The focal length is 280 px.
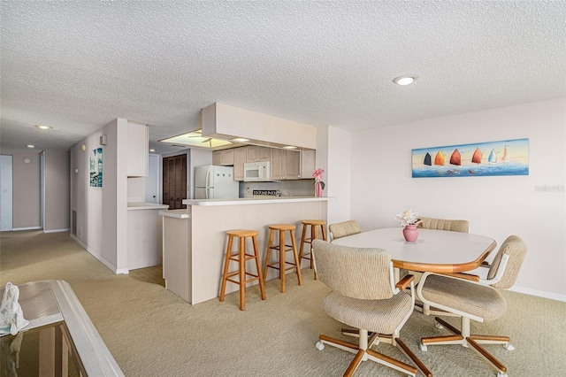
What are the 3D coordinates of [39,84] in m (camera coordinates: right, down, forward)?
(-2.29, -0.98, 2.63)

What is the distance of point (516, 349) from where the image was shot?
82.2 inches

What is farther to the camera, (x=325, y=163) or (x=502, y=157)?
(x=325, y=163)

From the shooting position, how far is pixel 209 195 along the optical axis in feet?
19.5

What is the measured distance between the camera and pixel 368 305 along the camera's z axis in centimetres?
175

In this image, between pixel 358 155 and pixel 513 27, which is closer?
pixel 513 27

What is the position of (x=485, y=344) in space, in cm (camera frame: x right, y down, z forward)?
(155, 119, 214)

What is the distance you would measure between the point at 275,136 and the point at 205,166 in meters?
2.65

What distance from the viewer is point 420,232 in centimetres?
288

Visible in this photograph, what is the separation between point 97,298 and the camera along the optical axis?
2.99 m

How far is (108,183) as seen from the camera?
4.20 meters

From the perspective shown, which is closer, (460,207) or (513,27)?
(513,27)

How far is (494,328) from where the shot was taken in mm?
2371

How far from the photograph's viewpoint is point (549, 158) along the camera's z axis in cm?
311

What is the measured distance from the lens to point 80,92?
9.35 feet

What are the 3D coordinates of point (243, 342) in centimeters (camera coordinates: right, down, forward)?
(-30, 119, 216)

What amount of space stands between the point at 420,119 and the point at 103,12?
3.82 meters

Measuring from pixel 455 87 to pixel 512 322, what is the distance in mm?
2223

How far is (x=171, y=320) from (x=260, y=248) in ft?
4.37

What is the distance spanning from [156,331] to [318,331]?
135 cm

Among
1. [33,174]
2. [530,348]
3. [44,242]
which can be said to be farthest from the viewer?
[33,174]

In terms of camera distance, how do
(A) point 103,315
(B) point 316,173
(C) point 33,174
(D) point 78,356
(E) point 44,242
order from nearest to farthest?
1. (D) point 78,356
2. (A) point 103,315
3. (B) point 316,173
4. (E) point 44,242
5. (C) point 33,174

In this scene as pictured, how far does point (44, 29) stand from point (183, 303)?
2493mm
